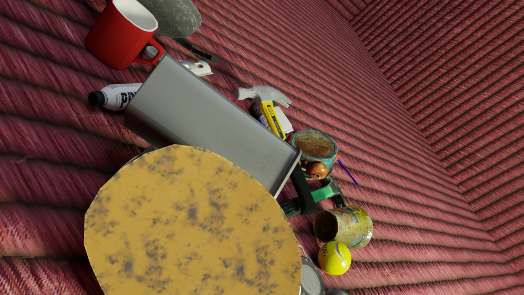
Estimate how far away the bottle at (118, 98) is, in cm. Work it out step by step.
Edges: (88, 101), (142, 83)
True span ~ 9.1 cm
Apparent span = sqrt((142 - 88)**2 + (101 - 83)**2) = 57 px
Focal length ~ 380 px
Depth = focal length * true span / apparent span = 380 * 9.1 / 57 = 60.7 cm
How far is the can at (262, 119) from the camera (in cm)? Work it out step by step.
Edges: (253, 101), (292, 132)
True span ~ 12.1 cm
Apparent span = sqrt((292 - 253)**2 + (132 - 101)**2) = 50 px
Depth = focal length * true span / apparent span = 380 * 12.1 / 50 = 92.0 cm
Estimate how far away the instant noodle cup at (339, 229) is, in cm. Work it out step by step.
Edges: (312, 226), (373, 226)
True span ~ 13.3 cm
Apparent span = 373 - 312 = 61 px
Depth = focal length * true span / apparent span = 380 * 13.3 / 61 = 82.9 cm
